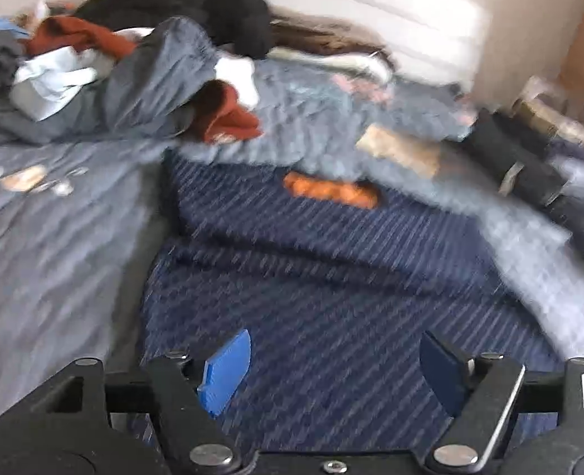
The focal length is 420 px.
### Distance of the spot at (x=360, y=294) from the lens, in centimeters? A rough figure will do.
around 42 centimeters

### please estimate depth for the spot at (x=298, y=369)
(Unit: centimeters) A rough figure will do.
around 32 centimeters

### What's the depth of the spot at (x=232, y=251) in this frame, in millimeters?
around 407 millimeters

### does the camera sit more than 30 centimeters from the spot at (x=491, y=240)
yes

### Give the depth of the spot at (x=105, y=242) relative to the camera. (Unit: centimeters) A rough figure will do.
around 38 centimeters

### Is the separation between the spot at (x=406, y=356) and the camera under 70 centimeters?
yes

